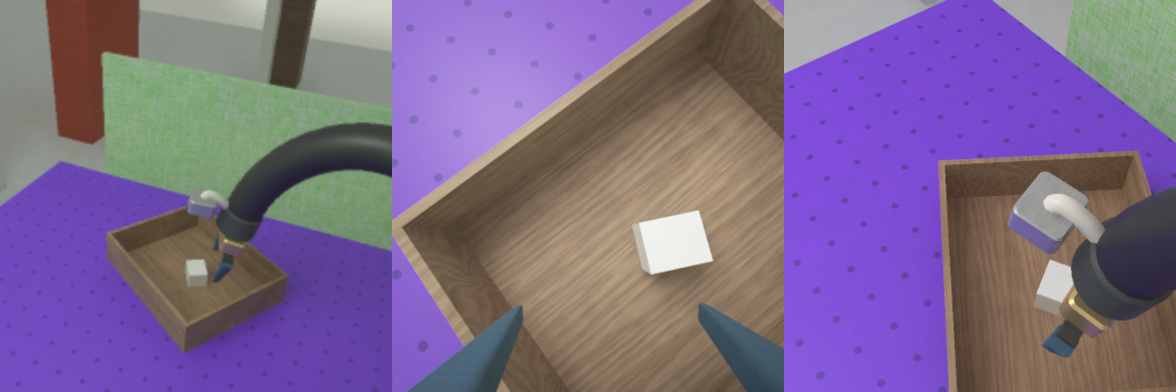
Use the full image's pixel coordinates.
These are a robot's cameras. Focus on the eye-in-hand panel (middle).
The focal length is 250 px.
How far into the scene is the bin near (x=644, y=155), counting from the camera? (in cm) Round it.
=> About 21 cm
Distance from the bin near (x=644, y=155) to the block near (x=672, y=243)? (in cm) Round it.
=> About 8 cm
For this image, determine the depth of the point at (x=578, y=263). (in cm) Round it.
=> About 19 cm
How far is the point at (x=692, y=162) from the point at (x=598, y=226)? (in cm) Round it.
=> About 9 cm
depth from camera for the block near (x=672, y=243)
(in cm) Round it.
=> About 17 cm
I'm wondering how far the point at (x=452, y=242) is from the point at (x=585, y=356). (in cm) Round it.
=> About 13 cm
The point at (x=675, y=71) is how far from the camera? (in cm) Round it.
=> About 22 cm
